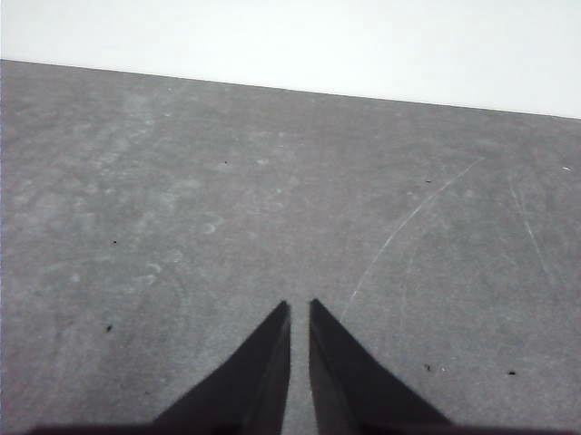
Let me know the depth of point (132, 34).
64.9 centimetres

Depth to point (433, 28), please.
62.7 centimetres

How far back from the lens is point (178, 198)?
38.1 centimetres

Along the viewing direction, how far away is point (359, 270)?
32.2 centimetres

